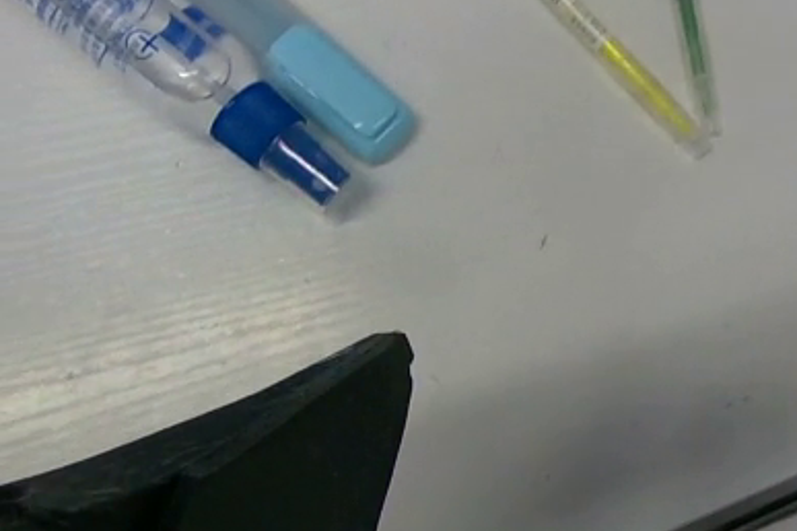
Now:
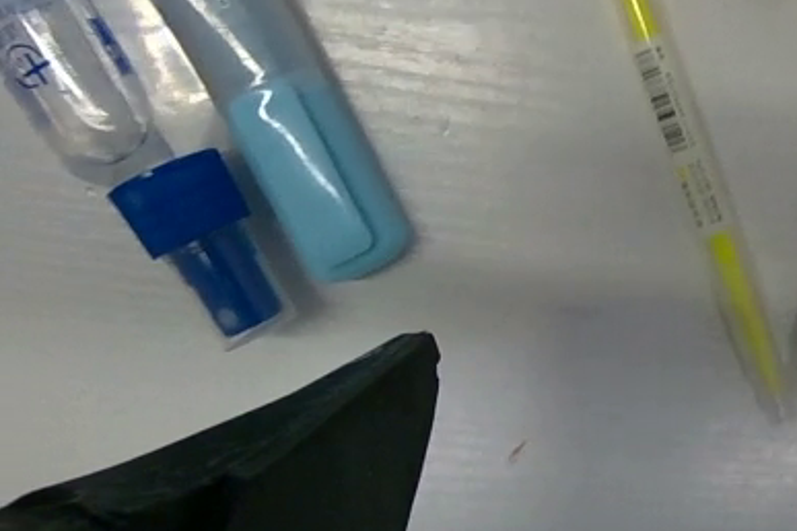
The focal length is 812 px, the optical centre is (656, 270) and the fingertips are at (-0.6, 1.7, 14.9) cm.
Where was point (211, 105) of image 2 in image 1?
[253, 58]
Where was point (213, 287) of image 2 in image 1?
[299, 168]
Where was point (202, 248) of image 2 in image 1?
[283, 142]
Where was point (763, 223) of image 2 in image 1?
[630, 31]
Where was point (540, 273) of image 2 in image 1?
[506, 114]
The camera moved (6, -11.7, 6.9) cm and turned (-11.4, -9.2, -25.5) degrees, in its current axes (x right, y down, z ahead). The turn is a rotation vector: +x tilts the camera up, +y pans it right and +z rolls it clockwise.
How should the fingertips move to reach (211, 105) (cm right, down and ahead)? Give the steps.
Same point in image 1: (253, 58)
Lens distortion: small
Corrected for the turn = (253, 58) rotated by (11.4, 9.2, 25.5) degrees = (540, -240)
Disparity in y = -240 - 105 = -345 px
Pixels from centre = -240 - 270 = -510 px
Depth = (focal length * move down - pixels from centre * move ahead) / disparity = (812 * (-11.7) - (-510) * 6.9) / (-345) = (-9500.4 - (-3519)) / (-345) = -5981.4 / (-345) = 17.3 cm
Right of the camera = (x - centre x) * depth / focal length = (211 - 656) * 17.3 / 812 = -9.5 cm
Down from the camera = (y - centre y) * depth / focal length = (105 - 270) * 17.3 / 812 = -3.5 cm
Offset = (right, down, depth) - fingertips = (-9.5, -3.5, 17.3) - (-0.6, 1.7, 14.9) = (-8.9, -5.2, 2.4) cm
Would the fingertips close on that exact spot? no
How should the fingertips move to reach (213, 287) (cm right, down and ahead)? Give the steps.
Same point in image 1: (299, 168)
Lens distortion: small
Corrected for the turn = (299, 168) rotated by (11.4, 9.2, 25.5) degrees = (538, -108)
Disparity in y = -108 - 287 = -395 px
Pixels from centre = -108 - 270 = -378 px
Depth = (focal length * move down - pixels from centre * move ahead) / disparity = (812 * (-11.7) - (-378) * 6.9) / (-395) = (-9500.4 - (-2608.2)) / (-395) = -6892.2 / (-395) = 17.4 cm
Right of the camera = (x - centre x) * depth / focal length = (213 - 656) * 17.4 / 812 = -9.5 cm
Down from the camera = (y - centre y) * depth / focal length = (287 - 270) * 17.4 / 812 = 0.4 cm
Offset = (right, down, depth) - fingertips = (-9.5, 0.4, 17.4) - (-0.6, 1.7, 14.9) = (-8.9, -1.3, 2.5) cm
Would the fingertips close on that exact spot? no
